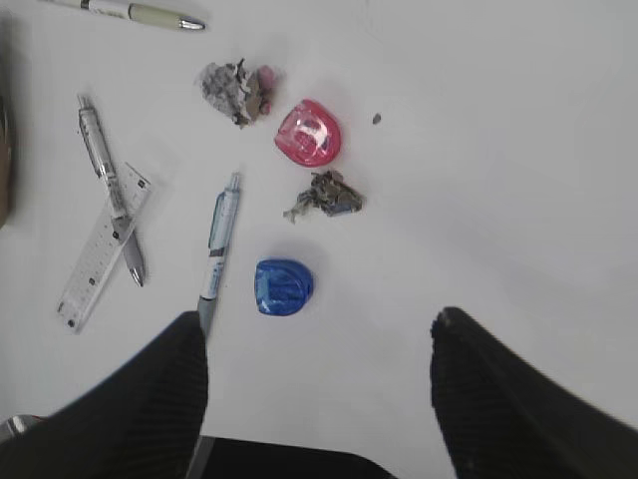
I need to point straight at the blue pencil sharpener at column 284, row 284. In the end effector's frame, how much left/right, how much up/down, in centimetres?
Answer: Left 1.9 cm, then down 10.7 cm
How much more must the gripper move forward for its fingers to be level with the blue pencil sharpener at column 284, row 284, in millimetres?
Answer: About 190 mm
